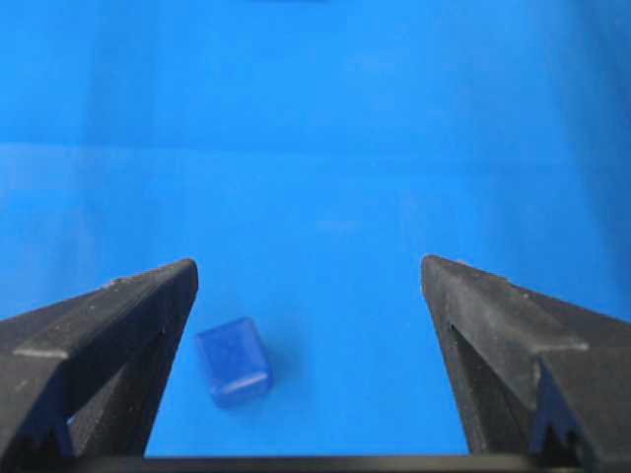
Looking through the camera, the point at (300, 115) is about 533mm away.
A string stretched from the point at (183, 42) to the point at (258, 157) would measure 137mm.
The point at (300, 115) and the point at (399, 270) sit about 159mm from each other.
Comparing the point at (399, 270) and the point at (183, 42), the smaller distance from the camera belongs to the point at (399, 270).
The z-distance from the camera to the point at (618, 64) is 573mm.
The z-distance from the camera to the point at (258, 44) is 566mm.
